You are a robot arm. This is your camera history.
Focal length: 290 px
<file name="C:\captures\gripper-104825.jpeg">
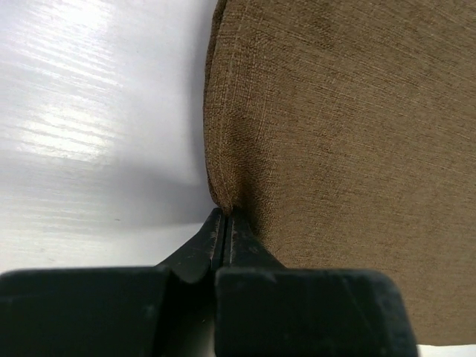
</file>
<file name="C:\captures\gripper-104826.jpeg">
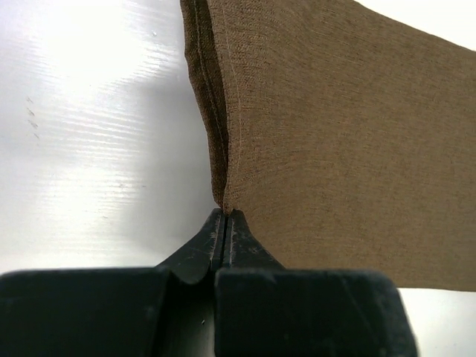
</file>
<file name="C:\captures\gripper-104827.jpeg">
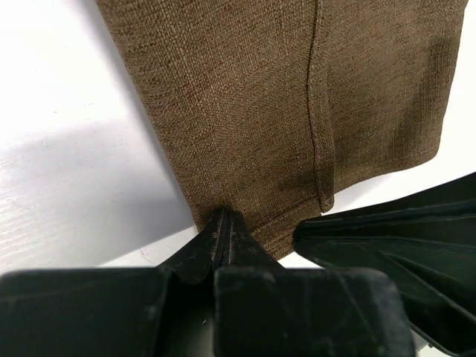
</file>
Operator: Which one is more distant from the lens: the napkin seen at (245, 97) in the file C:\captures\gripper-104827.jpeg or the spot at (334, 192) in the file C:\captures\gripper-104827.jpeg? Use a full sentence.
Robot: Between the spot at (334, 192) in the file C:\captures\gripper-104827.jpeg and the napkin seen at (245, 97) in the file C:\captures\gripper-104827.jpeg, the one that lies farther from the camera is the spot at (334, 192) in the file C:\captures\gripper-104827.jpeg.
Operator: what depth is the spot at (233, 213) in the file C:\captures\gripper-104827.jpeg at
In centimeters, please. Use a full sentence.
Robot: From the look of it, the spot at (233, 213) in the file C:\captures\gripper-104827.jpeg is 13.4 centimetres from the camera.
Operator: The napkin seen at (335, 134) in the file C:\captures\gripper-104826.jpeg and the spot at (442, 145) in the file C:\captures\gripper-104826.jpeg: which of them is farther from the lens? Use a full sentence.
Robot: For the napkin seen at (335, 134) in the file C:\captures\gripper-104826.jpeg versus the spot at (442, 145) in the file C:\captures\gripper-104826.jpeg, the deeper object is the spot at (442, 145) in the file C:\captures\gripper-104826.jpeg.
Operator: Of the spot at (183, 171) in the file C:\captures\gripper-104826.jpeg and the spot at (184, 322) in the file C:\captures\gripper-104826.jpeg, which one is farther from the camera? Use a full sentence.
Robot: Depth comparison of the spot at (184, 322) in the file C:\captures\gripper-104826.jpeg and the spot at (183, 171) in the file C:\captures\gripper-104826.jpeg: the farther is the spot at (183, 171) in the file C:\captures\gripper-104826.jpeg.
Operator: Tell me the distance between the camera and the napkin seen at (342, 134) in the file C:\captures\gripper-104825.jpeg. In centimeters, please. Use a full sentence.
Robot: Seen from the camera, the napkin seen at (342, 134) in the file C:\captures\gripper-104825.jpeg lies at a depth of 13.9 centimetres.
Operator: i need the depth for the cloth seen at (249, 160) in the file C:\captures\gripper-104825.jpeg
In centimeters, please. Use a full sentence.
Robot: The distance from the camera to the cloth seen at (249, 160) in the file C:\captures\gripper-104825.jpeg is 13.1 centimetres.
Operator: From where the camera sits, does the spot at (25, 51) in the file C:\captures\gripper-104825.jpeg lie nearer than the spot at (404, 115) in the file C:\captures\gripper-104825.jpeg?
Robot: Yes
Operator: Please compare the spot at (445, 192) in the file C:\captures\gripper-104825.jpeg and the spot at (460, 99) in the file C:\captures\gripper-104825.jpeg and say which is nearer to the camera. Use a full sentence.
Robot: Looking at the spot at (445, 192) in the file C:\captures\gripper-104825.jpeg and the spot at (460, 99) in the file C:\captures\gripper-104825.jpeg, the camera sits closer to the spot at (460, 99) in the file C:\captures\gripper-104825.jpeg.
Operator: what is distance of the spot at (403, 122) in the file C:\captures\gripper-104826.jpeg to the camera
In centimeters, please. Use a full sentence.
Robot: The spot at (403, 122) in the file C:\captures\gripper-104826.jpeg sits 24.8 centimetres from the camera.
